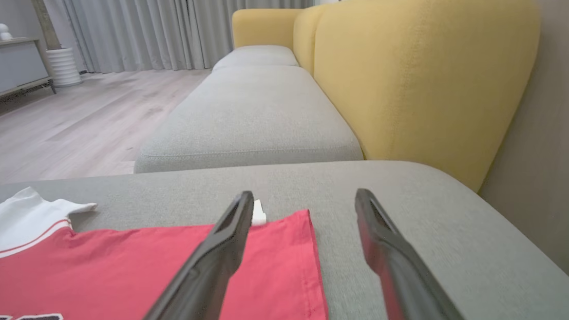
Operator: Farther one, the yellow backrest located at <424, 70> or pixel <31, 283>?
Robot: the yellow backrest located at <424, 70>
